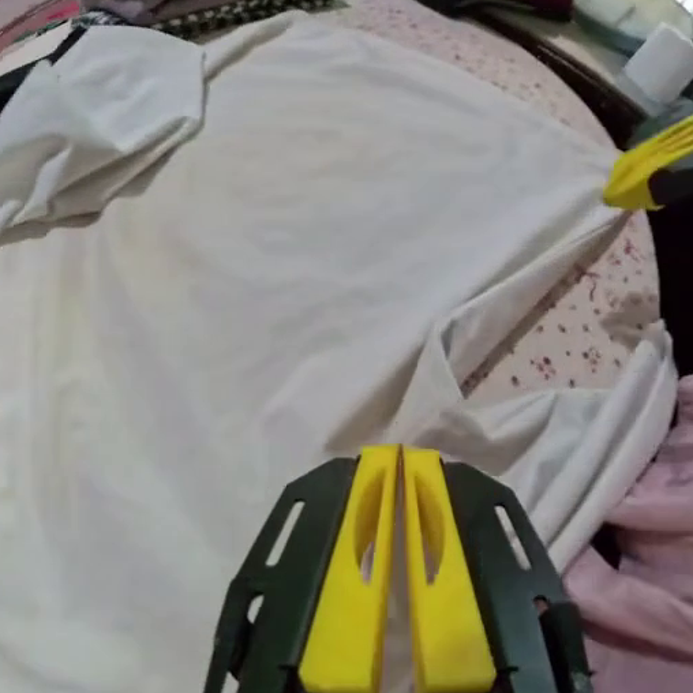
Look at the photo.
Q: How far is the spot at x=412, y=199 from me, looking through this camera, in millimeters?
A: 294
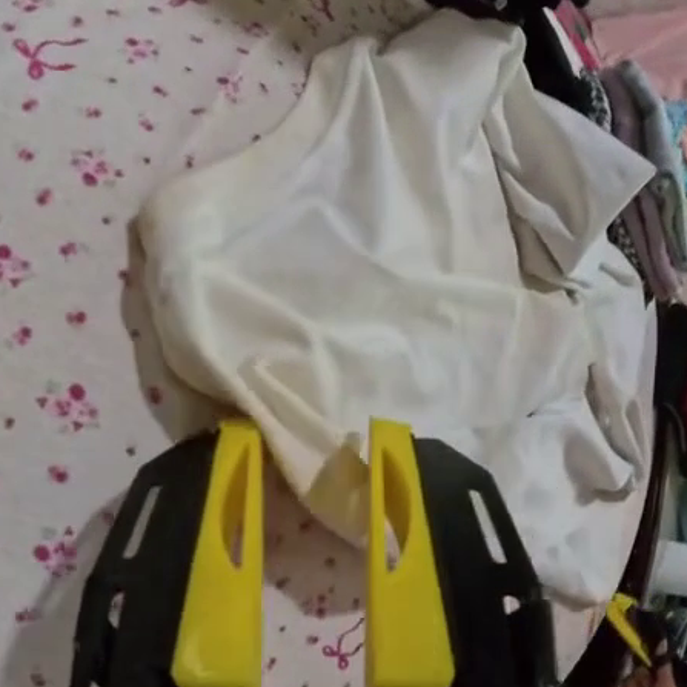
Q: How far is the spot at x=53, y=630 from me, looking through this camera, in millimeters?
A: 112
